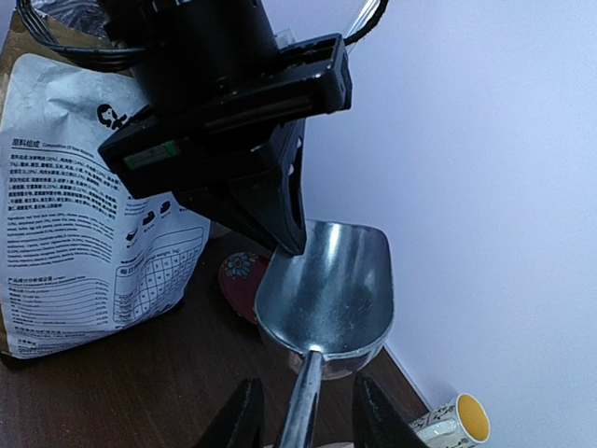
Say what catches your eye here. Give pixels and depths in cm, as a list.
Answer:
- scoop bowl (331, 280): 14.6 cm

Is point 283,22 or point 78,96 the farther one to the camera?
point 283,22

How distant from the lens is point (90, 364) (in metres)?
0.269

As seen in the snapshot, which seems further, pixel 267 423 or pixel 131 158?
pixel 267 423

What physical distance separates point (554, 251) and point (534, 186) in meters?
0.116

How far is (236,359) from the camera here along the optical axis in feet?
1.283

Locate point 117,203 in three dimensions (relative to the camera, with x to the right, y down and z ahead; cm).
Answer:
(-12.9, -1.2, 19.4)

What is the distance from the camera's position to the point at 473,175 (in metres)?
0.515

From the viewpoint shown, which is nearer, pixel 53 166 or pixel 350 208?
pixel 53 166

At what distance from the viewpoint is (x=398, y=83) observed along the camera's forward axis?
62.5 centimetres

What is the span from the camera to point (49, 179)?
0.168 metres

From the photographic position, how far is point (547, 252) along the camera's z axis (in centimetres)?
41.7

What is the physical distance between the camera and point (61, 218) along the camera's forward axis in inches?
7.29

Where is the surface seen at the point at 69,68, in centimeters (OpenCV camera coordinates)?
(-15.0, -9.8, 14.8)

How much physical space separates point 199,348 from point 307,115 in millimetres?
368

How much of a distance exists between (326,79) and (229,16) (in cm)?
3.8

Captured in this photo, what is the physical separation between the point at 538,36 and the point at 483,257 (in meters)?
0.439

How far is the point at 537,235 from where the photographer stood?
430mm
